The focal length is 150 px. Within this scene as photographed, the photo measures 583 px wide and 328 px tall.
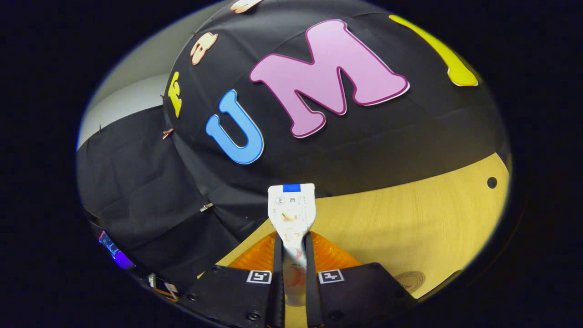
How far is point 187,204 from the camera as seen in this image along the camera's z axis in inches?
33.14

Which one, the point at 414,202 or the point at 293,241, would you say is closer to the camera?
the point at 293,241

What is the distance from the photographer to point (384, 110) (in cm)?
29.4

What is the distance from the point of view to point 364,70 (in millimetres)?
242

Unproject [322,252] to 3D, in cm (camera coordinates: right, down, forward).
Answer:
(2.4, 7.5, 9.5)

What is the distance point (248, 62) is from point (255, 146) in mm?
367

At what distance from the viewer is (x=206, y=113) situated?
1.849 feet

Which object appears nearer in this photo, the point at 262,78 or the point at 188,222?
the point at 262,78

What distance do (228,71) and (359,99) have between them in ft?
1.509

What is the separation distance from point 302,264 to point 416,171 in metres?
0.472

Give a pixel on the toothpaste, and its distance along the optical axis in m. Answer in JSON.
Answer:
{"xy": [291, 212], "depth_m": 0.129}

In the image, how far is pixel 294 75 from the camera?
0.323m

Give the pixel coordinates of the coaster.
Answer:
(412,280)

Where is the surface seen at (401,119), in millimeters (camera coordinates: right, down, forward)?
(287, -144, 283)

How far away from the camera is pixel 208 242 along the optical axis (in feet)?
2.696

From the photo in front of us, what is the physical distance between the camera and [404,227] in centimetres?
25.5

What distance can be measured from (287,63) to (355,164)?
0.406 meters

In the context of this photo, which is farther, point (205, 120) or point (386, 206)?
point (205, 120)

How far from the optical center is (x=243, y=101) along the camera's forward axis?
45.2 centimetres
